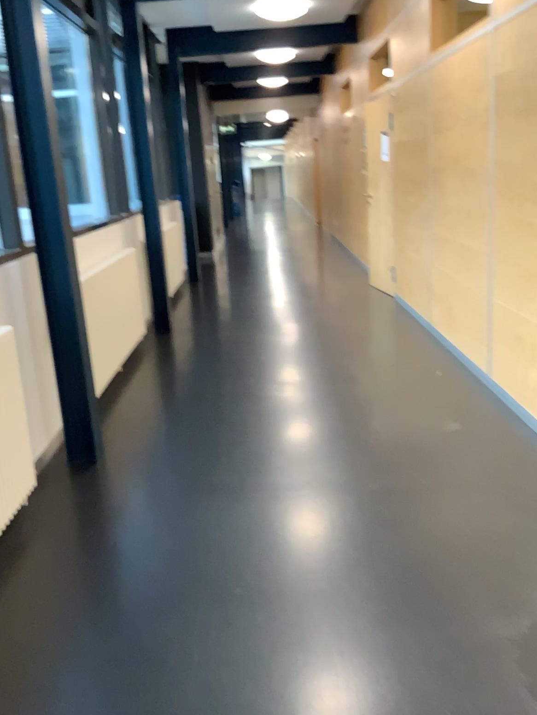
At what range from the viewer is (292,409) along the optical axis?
171 inches

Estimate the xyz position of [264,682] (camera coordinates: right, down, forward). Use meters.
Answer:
(-0.01, 0.93, 2.10)

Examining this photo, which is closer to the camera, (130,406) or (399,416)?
(399,416)

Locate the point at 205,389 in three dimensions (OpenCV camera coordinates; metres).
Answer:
(-0.41, 0.21, 4.85)

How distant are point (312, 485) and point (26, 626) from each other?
1417mm

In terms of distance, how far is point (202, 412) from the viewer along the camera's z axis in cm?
446

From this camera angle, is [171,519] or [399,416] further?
[399,416]

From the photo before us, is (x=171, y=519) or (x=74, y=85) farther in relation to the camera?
(x=74, y=85)

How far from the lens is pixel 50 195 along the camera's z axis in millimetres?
3471

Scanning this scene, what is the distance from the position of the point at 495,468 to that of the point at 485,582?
41.5 inches

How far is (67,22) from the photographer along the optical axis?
346 centimetres

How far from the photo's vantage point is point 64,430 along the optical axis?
380cm

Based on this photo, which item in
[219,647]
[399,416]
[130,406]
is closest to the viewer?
[219,647]

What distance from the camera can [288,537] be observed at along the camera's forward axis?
2.92 meters

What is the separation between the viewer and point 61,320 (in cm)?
367

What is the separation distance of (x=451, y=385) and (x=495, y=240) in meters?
0.99

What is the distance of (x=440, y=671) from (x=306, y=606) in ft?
1.69

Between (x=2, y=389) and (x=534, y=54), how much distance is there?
9.35 feet

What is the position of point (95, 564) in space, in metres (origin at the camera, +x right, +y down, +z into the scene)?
(-0.66, 0.79, 2.79)

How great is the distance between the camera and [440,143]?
5.04 m

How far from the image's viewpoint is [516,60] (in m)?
3.85

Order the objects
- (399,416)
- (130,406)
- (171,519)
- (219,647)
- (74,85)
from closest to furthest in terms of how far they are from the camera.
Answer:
(219,647)
(171,519)
(74,85)
(399,416)
(130,406)

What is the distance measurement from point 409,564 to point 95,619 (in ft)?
3.65
